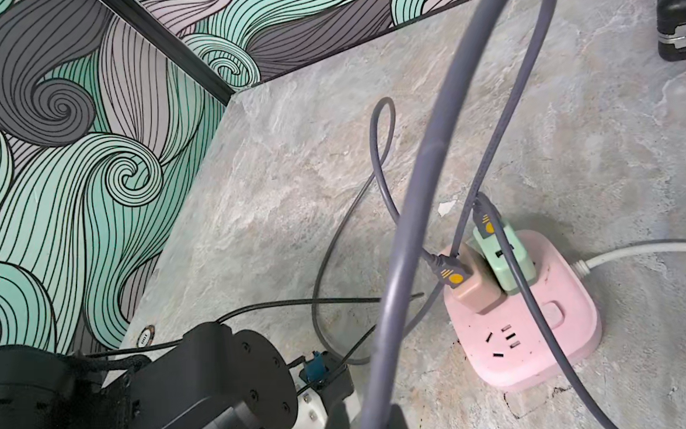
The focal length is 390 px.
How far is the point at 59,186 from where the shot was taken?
25.72 inches

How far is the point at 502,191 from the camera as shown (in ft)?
1.231

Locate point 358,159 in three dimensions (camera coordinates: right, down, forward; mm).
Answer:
(23, -69, 525)

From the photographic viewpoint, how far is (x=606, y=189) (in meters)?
0.320

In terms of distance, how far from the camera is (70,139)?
26.24 inches

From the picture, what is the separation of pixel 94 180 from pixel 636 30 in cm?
79.0

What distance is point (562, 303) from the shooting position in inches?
10.80

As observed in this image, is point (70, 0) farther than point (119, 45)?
No

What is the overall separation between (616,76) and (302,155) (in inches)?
16.08

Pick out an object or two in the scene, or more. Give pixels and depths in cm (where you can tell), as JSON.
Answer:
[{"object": "chargers", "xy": [477, 294], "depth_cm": 27.8}, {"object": "pink power strip", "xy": [560, 328]}, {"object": "grey charging cable", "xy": [403, 220]}]

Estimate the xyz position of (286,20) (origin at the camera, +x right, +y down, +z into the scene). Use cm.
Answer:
(-9.9, -32.2, 69.7)

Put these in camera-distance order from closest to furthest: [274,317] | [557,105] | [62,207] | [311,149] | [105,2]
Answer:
[557,105]
[274,317]
[311,149]
[62,207]
[105,2]

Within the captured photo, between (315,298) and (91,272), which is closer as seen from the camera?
(315,298)

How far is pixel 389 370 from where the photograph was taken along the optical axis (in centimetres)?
7.7

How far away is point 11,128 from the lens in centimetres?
60.9

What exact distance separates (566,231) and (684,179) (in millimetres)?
91

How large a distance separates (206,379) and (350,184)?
0.354 meters

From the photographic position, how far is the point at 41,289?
24.78 inches
